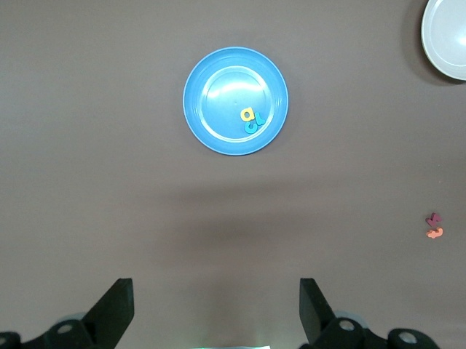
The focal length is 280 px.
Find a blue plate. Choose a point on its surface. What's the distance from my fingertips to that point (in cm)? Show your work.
Where the fingertips would meet: pixel (217, 284), depth: about 16.4 cm
Blue plate: pixel (218, 95), depth: about 54.4 cm
Forward = object depth - fingertip depth = 54.4 - 16.4 = 38.0 cm
Right of the fingertips: about -2.1 cm
Down from the fingertips: about -22.1 cm
Straight-line distance = sqrt(forward^2 + right^2 + down^2) = sqrt(38.0^2 + (-2.1)^2 + (-22.1)^2) = 44.0 cm
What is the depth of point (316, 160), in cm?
57.0
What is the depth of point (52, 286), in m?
0.638
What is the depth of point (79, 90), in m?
0.550
